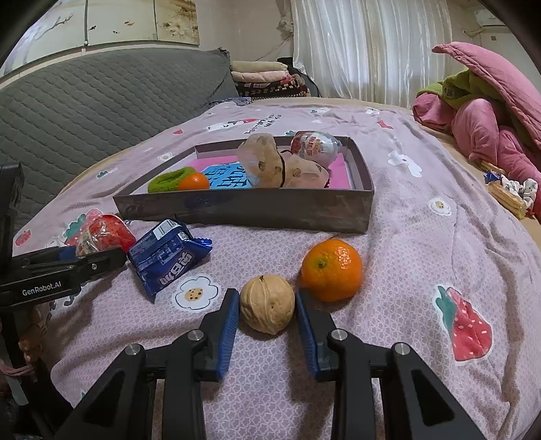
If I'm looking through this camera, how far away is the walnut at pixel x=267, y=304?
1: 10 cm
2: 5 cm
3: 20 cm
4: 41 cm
1: 10 cm
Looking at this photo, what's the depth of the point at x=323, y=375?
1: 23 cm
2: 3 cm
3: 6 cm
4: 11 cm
3: 6 cm
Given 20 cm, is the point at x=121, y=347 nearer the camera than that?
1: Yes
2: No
1: Yes
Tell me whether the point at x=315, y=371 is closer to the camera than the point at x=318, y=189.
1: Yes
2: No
1: Yes
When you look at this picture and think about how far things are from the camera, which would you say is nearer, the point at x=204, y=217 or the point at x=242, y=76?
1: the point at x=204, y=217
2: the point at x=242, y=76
1: the point at x=204, y=217
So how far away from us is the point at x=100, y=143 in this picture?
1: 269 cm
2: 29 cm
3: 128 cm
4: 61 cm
4: 61 cm
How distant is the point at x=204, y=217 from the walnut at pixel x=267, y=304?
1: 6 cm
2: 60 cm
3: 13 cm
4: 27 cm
3: 13 cm
